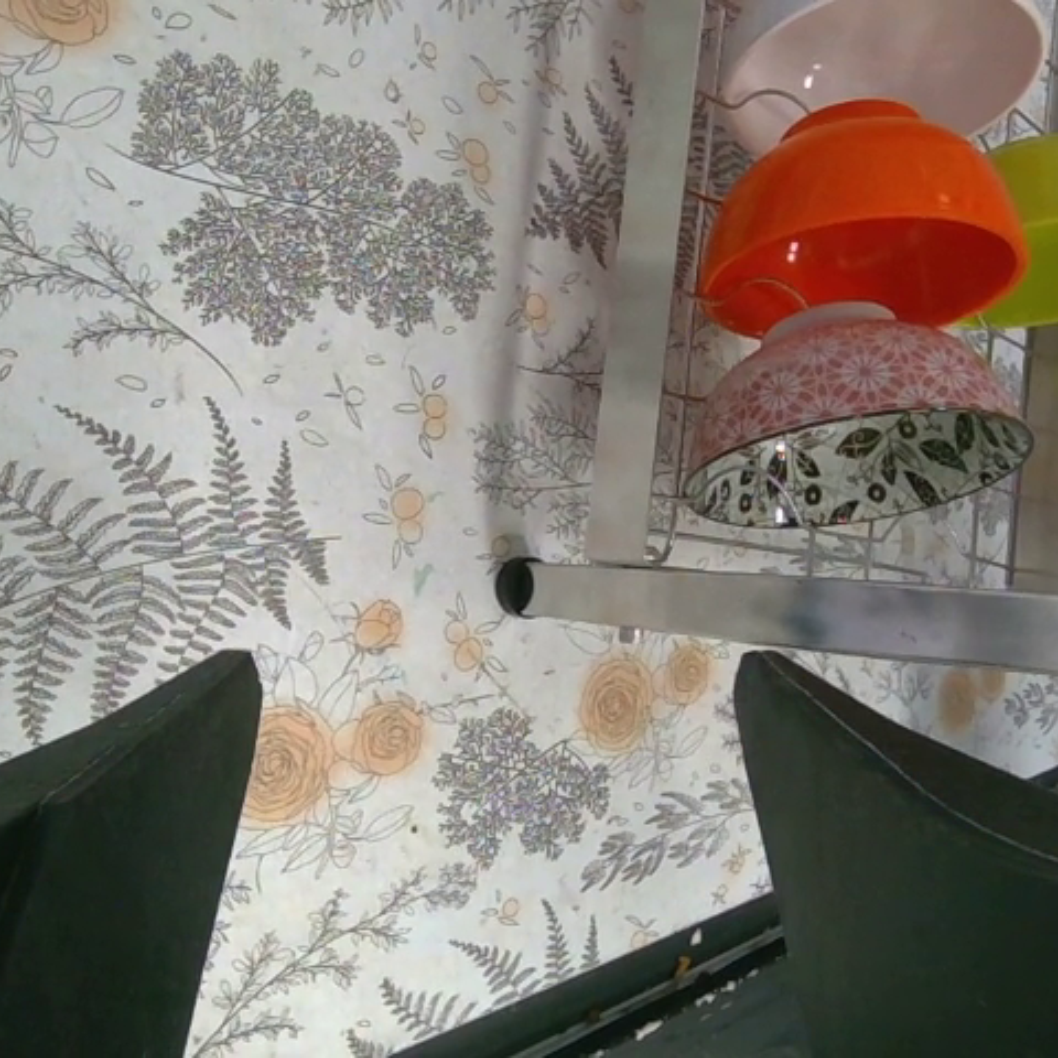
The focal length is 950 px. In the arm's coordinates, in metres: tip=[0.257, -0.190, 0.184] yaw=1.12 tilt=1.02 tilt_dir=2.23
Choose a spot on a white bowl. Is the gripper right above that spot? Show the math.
White bowl: pixel (942, 56)
Going straight down, the gripper lands at: (175, 597)
Gap right in the image ≈ 0.221 m
Gap up in the image ≈ 0.184 m
Image right, in the arm's axes = (cos(yaw), sin(yaw)) = (cos(1.12), sin(1.12)) = (0.436, 0.900)
Image up, in the arm's axes = (-sin(yaw), cos(yaw)) = (-0.900, 0.436)
Move = gap right * image right + gap up * image up = 0.221 * (0.436, 0.900) + 0.184 * (-0.900, 0.436) = (-0.069, 0.279) m
New position = tip + move = (0.257, -0.190) + (-0.069, 0.279) = (0.188, 0.089) m
Length of the move = sqrt((-0.069)^2 + 0.279^2) = 0.287 m
Lined up (within 0.02 m)? 0.287 >= 0.02, so no
